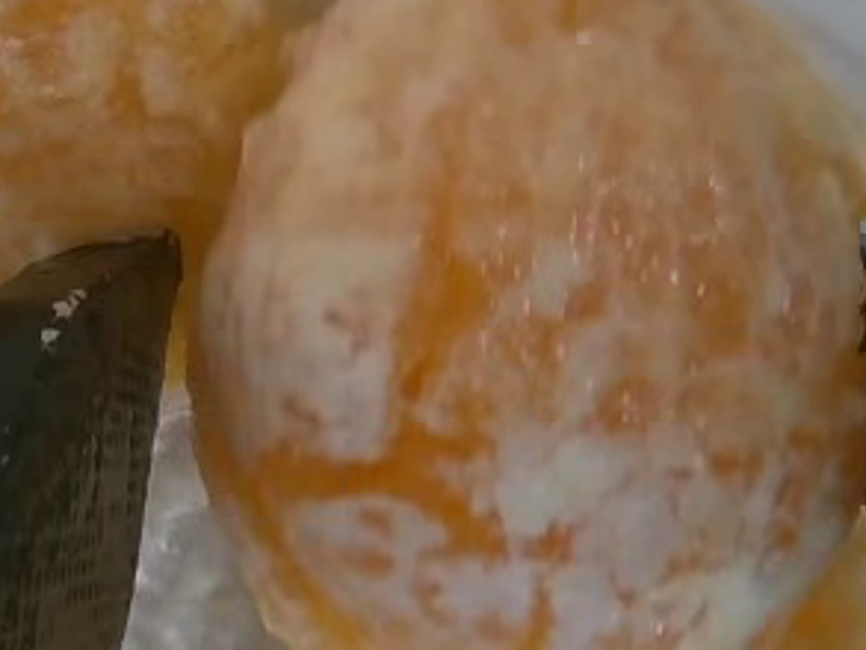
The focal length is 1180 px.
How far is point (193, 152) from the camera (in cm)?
8.9
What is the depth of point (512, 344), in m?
0.07
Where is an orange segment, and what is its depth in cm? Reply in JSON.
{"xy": [542, 409], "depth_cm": 7.2}
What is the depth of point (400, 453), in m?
0.07
